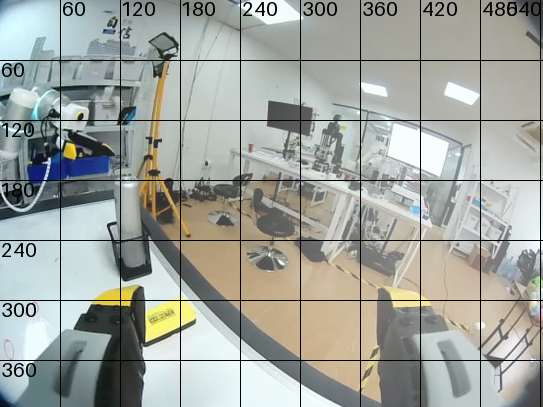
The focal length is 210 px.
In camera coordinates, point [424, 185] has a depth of 5ft.
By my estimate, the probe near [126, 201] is 1ft from the camera.
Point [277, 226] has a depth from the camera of 5ft.
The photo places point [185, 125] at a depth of 8ft.
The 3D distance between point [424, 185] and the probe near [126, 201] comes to 7ft.
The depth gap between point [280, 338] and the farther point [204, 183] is 6ft.
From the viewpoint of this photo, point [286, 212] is 9ft away.
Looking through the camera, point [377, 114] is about 16ft away.
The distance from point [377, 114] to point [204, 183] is 16ft.
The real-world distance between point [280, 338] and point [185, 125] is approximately 9ft.
